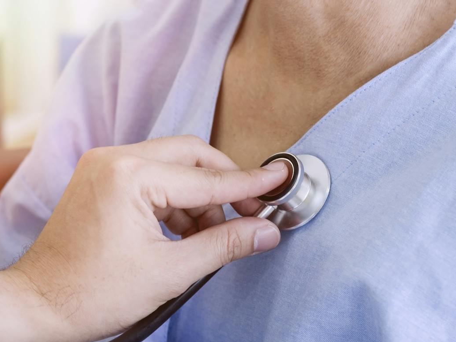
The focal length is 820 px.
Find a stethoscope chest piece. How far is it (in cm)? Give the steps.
Pixel: (296, 191)
Edges: (278, 226), (316, 157)
Size in the image = √((316 - 278)² + (226 - 157)²) = 79 px
Real size ≈ 4.4 cm
Depth = focal length × real size / size in the image = 820 × 4.4 / 79 = 45.7 cm
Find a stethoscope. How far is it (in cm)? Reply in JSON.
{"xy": [275, 210], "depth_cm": 45.8}
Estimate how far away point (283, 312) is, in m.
0.447
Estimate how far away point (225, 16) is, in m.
0.576
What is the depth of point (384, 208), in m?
0.427
